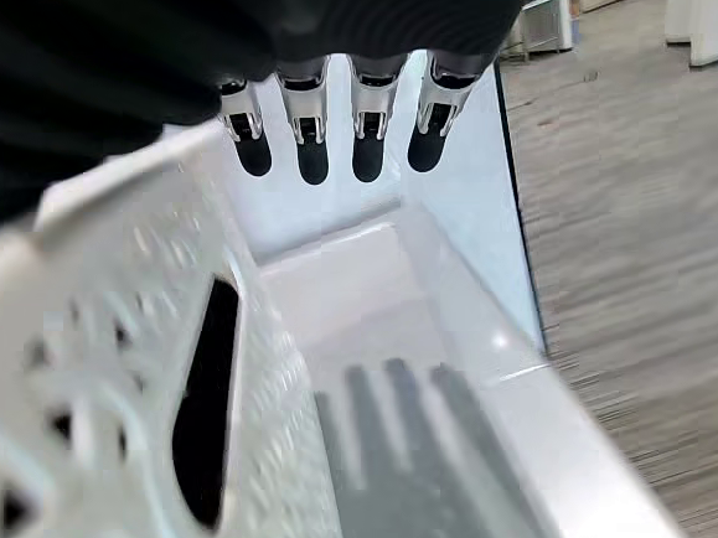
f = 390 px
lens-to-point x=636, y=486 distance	0.122 m
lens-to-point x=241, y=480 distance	0.106 m
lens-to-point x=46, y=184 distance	0.091 m
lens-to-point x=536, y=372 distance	0.173 m
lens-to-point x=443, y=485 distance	0.141 m
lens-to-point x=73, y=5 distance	0.063 m
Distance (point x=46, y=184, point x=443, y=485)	0.153 m
